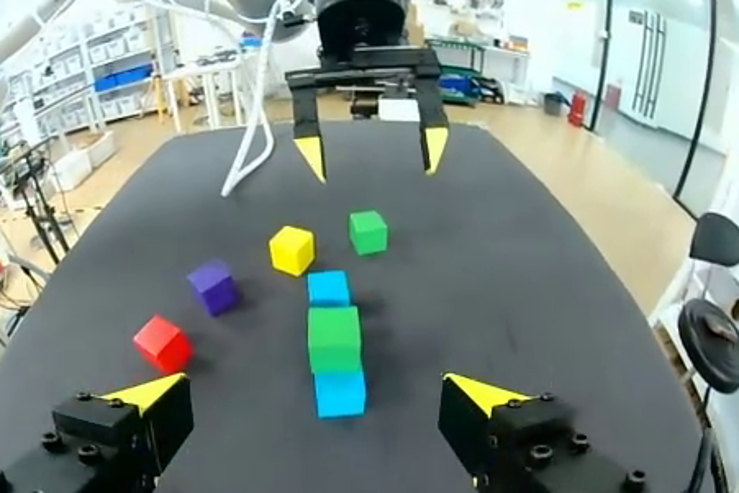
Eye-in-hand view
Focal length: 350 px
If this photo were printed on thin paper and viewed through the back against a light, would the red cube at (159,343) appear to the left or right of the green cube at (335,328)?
right

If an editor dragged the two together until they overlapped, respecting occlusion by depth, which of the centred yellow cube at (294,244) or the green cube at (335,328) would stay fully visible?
the green cube

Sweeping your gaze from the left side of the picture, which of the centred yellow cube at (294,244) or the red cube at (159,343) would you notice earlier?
the red cube

